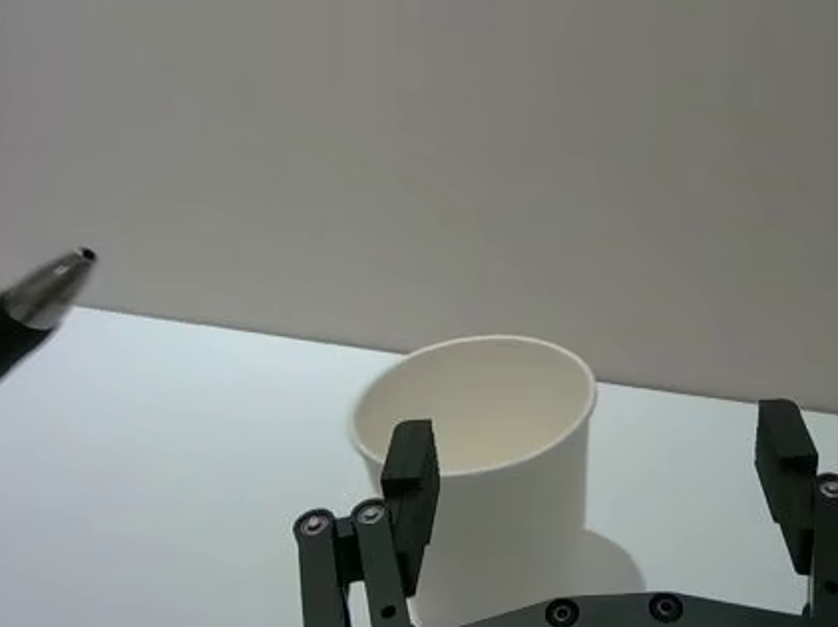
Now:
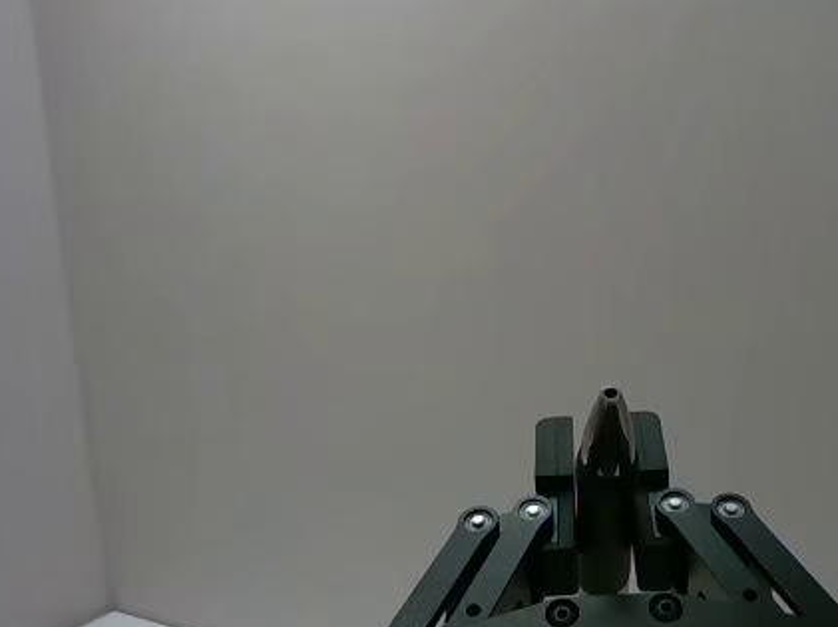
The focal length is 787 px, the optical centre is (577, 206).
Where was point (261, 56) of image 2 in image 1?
out of view
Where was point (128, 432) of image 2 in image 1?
out of view
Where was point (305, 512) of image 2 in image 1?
[80, 156]
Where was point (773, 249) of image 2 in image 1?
out of view
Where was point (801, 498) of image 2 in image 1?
[599, 108]
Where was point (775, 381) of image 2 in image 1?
out of view
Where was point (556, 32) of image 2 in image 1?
out of view
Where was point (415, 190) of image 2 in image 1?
out of view
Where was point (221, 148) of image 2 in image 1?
out of view
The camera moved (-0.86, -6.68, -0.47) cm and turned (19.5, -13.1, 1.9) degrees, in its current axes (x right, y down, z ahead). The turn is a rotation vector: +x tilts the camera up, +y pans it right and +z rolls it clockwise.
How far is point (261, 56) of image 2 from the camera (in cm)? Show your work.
Match in image 1: out of view, so can't triangulate
Depth ≈ 62.9 cm
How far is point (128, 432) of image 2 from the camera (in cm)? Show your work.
Match in image 1: out of view, so can't triangulate
Depth ≈ 77.1 cm
